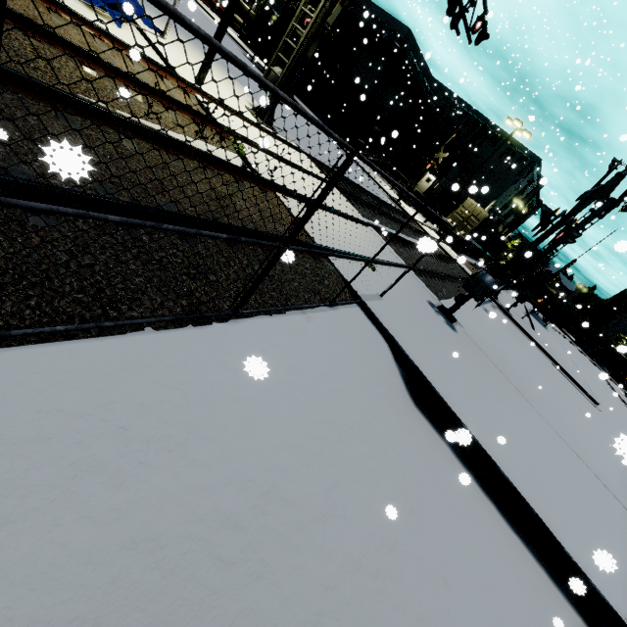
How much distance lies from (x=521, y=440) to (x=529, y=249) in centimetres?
498

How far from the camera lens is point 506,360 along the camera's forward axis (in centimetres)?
1232

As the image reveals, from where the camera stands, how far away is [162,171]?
4520 mm

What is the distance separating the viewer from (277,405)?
10.2ft

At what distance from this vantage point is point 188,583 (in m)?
2.01

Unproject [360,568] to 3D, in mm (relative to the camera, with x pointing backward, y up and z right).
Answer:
(-2803, -2282, 416)

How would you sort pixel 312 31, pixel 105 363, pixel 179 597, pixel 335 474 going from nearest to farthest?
pixel 179 597 → pixel 105 363 → pixel 335 474 → pixel 312 31

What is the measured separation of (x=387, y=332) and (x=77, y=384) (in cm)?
477

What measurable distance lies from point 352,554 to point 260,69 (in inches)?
1632

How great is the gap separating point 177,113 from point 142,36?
18.7ft

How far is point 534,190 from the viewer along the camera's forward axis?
57938mm

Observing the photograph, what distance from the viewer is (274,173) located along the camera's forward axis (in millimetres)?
8164

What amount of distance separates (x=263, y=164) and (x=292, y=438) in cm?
725

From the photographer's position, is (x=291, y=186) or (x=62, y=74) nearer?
(x=62, y=74)

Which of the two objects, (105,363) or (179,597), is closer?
(179,597)

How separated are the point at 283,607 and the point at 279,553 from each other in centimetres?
32

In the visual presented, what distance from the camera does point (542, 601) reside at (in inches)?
164

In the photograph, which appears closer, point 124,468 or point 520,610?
point 124,468

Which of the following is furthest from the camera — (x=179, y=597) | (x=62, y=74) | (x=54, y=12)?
(x=54, y=12)

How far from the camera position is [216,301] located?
11.4 feet

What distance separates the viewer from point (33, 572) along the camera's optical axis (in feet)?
5.07

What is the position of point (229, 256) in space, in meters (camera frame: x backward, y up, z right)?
(-4.11, 0.75, -1.10)

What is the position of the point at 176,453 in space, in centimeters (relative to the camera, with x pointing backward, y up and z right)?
(-223, -99, -97)
